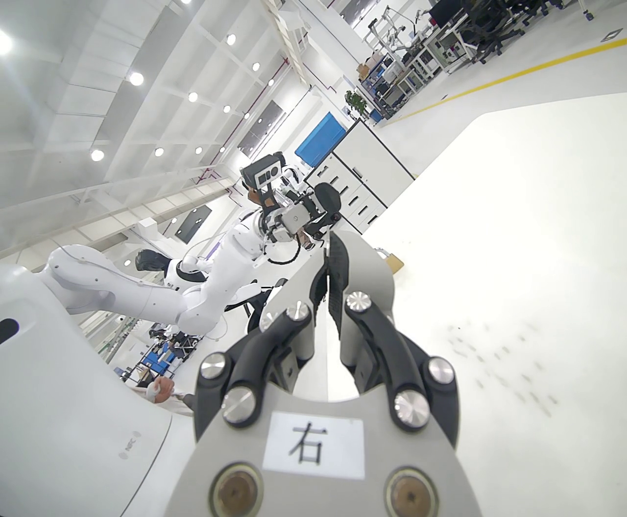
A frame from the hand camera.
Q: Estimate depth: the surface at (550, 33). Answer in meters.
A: 2.0
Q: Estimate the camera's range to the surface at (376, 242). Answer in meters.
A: 0.6
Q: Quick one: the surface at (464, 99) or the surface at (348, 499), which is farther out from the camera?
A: surface at (464, 99)
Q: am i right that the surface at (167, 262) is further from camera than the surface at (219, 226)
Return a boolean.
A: False
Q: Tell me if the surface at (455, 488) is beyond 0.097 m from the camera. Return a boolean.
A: False
